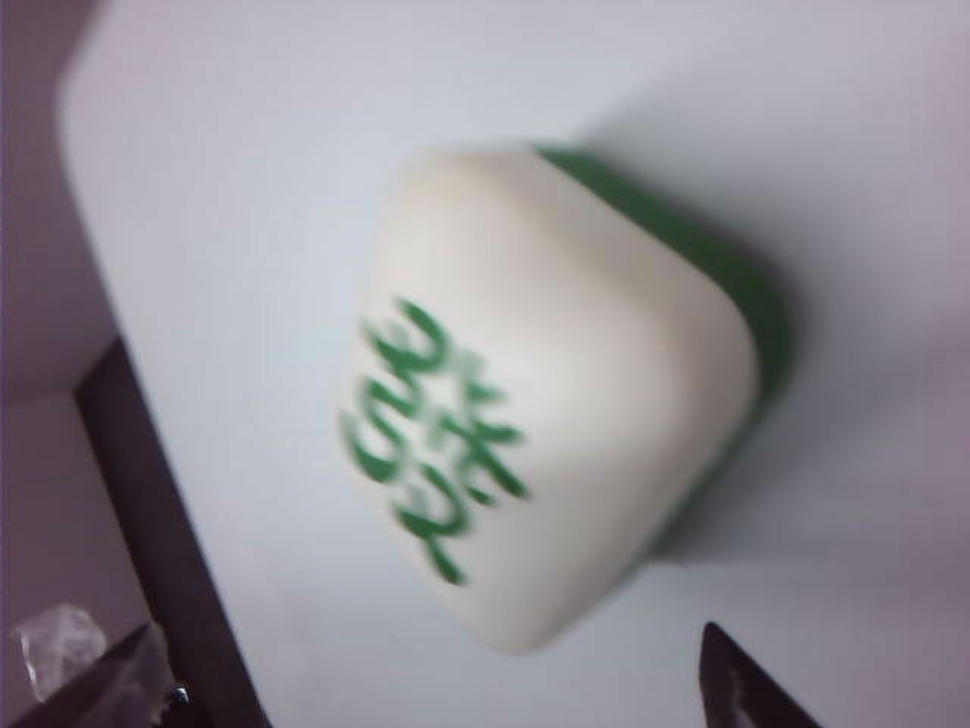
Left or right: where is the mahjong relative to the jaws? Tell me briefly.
Hmm, right.
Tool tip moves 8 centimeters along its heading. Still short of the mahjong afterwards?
No.
